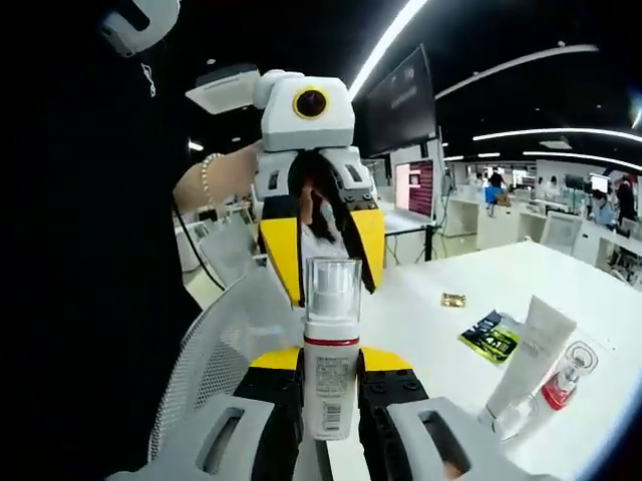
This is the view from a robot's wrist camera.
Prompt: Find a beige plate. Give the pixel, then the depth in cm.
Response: not in frame

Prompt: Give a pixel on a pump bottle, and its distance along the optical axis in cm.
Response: 331,350, 9.1 centimetres

